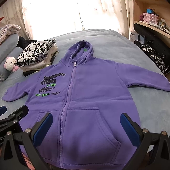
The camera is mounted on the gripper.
From the camera's point of view, is the point at (108, 62) more than 60 cm away? Yes or no?
No

Judging by depth only, is the point at (64, 31) nearer to the viewer than the point at (43, 49)? Yes or no?
No

Range to the point at (153, 97)? Tell me briefly.
The point at (153, 97) is at a depth of 26.3 cm.

Which one is more in the foreground, the point at (108, 75) or the point at (120, 96)? Answer in a sentence.
Between the point at (120, 96) and the point at (108, 75), the nearer to the camera turns out to be the point at (120, 96).

What's the depth to the point at (84, 28)? Answer in a sentence.
From the viewpoint of this photo, the point at (84, 28) is 114.6 cm away.

Report the point-to-point distance between the point at (43, 49) and the point at (84, 28). Answer in a sentence.
The actual distance between the point at (43, 49) and the point at (84, 28) is close to 103.4 cm.

